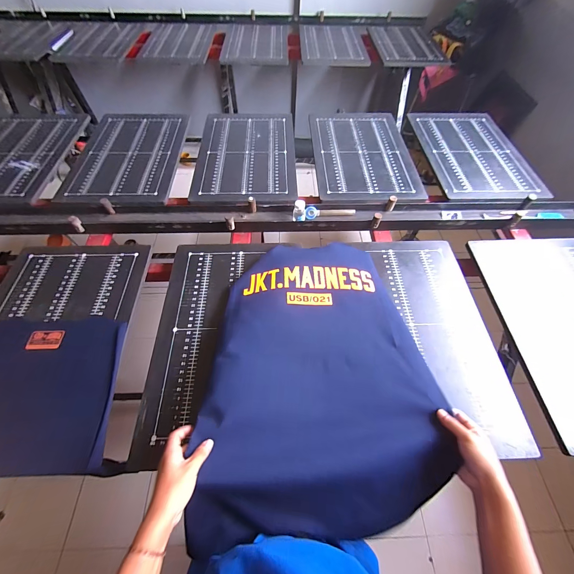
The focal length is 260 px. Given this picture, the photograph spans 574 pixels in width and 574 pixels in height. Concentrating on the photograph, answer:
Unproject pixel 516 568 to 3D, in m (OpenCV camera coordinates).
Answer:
(0.305, 0.374, 0.350)

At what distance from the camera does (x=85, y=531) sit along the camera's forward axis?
4.051ft

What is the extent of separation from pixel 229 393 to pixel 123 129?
1.357 metres

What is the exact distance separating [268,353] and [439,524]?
4.263 ft

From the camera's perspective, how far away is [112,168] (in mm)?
1107

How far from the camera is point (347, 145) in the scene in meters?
1.186

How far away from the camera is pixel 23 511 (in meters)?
1.256

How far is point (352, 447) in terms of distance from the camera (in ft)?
1.608

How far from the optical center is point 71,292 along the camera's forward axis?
0.782m

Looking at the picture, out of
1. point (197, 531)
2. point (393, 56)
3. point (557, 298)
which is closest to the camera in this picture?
point (197, 531)

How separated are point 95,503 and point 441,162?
7.376ft

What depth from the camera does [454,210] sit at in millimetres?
952

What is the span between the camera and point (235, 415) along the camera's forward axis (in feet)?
1.661

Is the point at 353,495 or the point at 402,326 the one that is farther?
the point at 402,326

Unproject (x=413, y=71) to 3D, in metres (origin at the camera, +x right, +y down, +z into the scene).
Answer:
(1.028, -1.753, 2.147)

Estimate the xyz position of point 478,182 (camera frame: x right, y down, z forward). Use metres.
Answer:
(0.774, -0.424, 1.067)

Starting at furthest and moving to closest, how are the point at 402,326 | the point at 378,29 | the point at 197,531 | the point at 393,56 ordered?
the point at 378,29, the point at 393,56, the point at 402,326, the point at 197,531

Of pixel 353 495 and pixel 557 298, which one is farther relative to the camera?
pixel 557 298

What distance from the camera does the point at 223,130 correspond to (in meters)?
1.227

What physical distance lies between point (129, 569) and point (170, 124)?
4.921ft

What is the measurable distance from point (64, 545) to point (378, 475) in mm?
1608

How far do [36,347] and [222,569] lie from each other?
705mm
